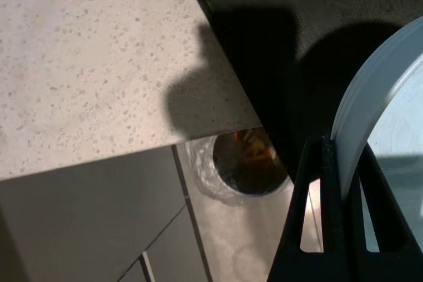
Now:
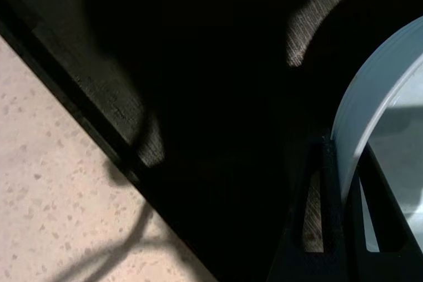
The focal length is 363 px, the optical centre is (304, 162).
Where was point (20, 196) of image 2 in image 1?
[121, 34]
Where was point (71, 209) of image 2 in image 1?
[153, 49]
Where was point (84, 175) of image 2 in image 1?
[168, 25]
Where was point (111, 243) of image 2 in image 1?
[175, 82]
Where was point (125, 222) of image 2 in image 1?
[188, 66]
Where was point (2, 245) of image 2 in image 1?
[98, 71]
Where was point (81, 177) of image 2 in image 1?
[165, 26]
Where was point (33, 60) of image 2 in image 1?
out of view
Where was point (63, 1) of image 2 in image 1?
out of view
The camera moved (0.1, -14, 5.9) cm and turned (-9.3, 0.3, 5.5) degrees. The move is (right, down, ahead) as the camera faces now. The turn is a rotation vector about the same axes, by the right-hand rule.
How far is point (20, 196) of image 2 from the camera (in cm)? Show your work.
In image 1: (121, 34)
Lens distortion: small
Without the rotation = (121, 34) rotated by (9.3, -0.3, -5.5) degrees = (90, -17)
Parallax in y = -17 − 196 = -213 px
Pixels from centre = -17 − 162 = -179 px
Depth = (focal length × move down − pixels from centre × move ahead) ÷ parallax = (363 × (-14) − (-179) × 5.9) ÷ (-213) = (-5082 − (-1056.1)) ÷ (-213) = -4025.9 ÷ (-213) = 18.9 cm
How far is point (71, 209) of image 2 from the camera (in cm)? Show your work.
In image 1: (153, 49)
Lens distortion: small
Without the rotation = (153, 49) rotated by (9.3, -0.3, -5.5) degrees = (127, -3)
Parallax in y = -3 − 209 = -212 px
Pixels from centre = -3 − 162 = -165 px
Depth = (focal length × move down − pixels from centre × move ahead) ÷ parallax = (363 × (-14) − (-165) × 5.9) ÷ (-212) = (-5082 − (-973.5)) ÷ (-212) = -4108.5 ÷ (-212) = 19.4 cm
